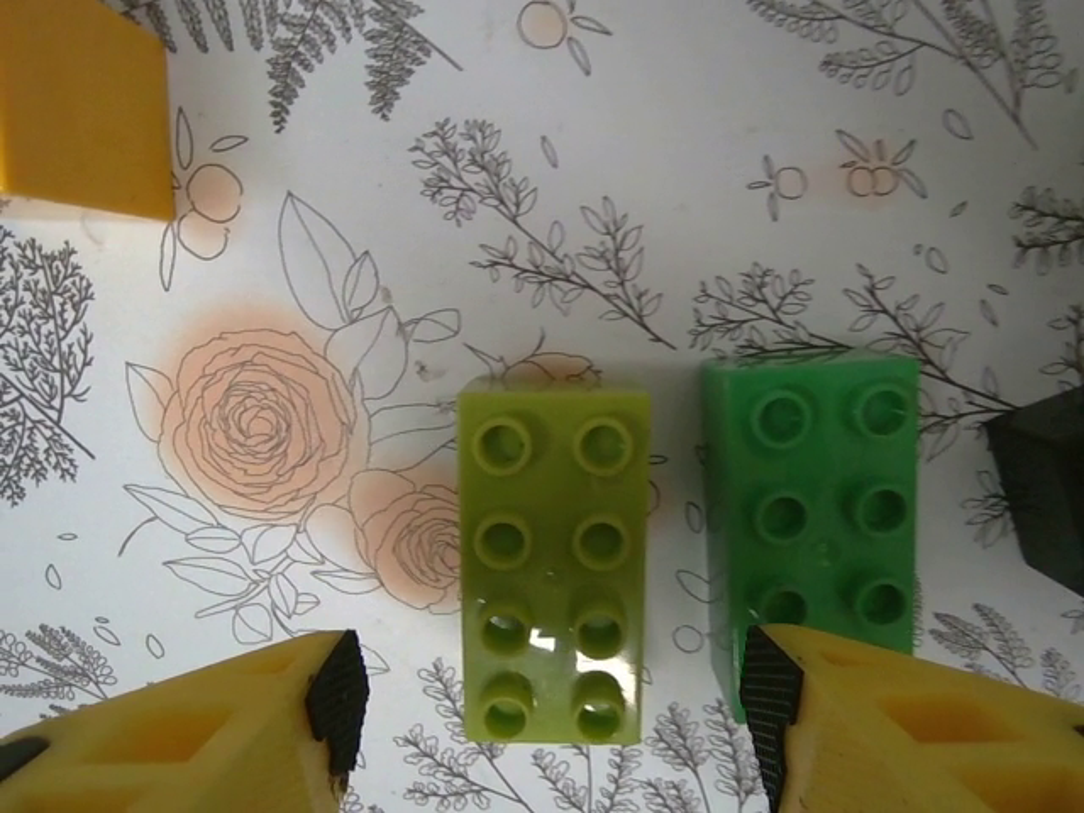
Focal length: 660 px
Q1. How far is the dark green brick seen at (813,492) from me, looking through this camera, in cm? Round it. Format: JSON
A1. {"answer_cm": 11}

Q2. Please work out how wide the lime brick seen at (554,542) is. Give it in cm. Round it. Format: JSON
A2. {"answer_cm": 3}

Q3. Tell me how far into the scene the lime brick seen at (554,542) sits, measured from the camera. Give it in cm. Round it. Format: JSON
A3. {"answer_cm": 11}

